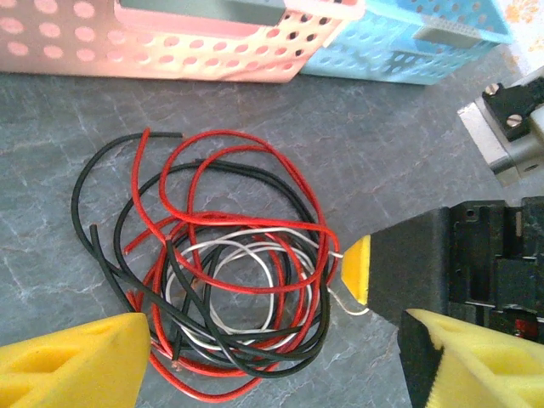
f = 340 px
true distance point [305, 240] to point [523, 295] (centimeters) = 11.6
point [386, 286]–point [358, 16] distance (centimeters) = 15.6
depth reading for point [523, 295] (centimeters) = 11.4
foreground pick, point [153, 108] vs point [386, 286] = point [386, 286]
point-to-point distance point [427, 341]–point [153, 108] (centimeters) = 19.8
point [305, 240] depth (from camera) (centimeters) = 21.0
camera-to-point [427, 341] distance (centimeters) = 7.6
